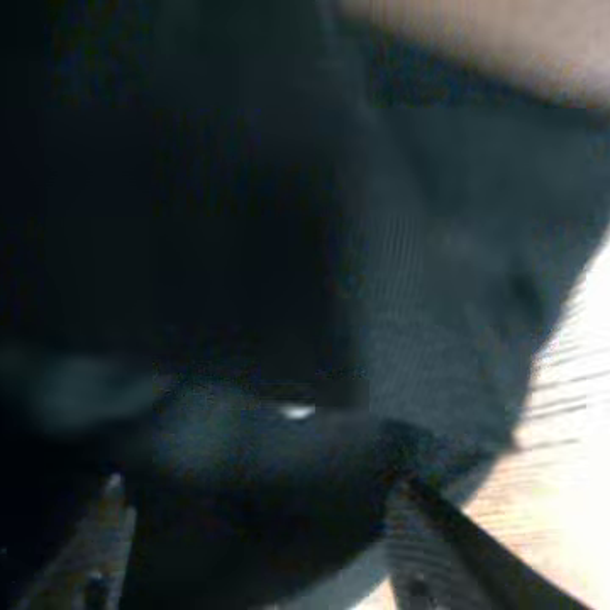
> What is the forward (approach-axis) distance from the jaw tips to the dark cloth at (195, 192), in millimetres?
81 mm
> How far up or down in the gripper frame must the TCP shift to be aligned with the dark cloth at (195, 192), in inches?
1.4 in up
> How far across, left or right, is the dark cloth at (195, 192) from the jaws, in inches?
0.7 in to the left
